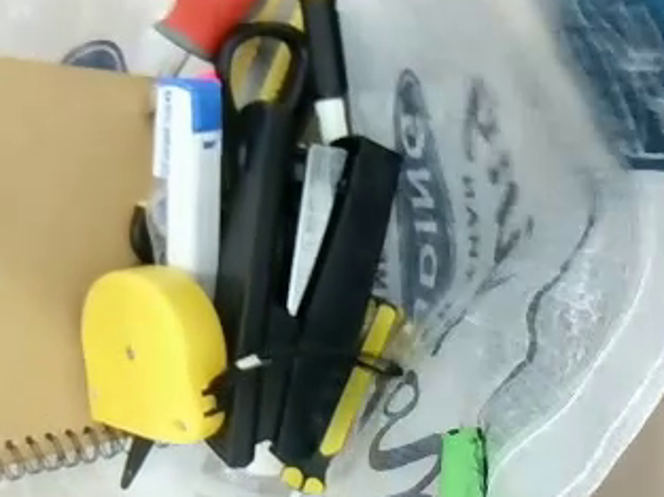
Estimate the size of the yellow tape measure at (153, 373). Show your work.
Real span: about 6.6 cm
Endpoints: (153, 266), (153, 442)
Span in pixels = 442 - 266 = 176 px
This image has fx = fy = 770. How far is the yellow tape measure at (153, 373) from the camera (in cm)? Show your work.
Distance from the camera = focal length * real span / span in pixels = 770 * 6.6 / 176 = 28.9 cm
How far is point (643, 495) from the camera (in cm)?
23.8
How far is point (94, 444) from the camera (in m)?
0.30
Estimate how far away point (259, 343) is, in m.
0.27
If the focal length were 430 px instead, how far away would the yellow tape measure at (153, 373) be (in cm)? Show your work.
Distance from the camera = focal length * real span / span in pixels = 430 * 6.6 / 176 = 16.1 cm
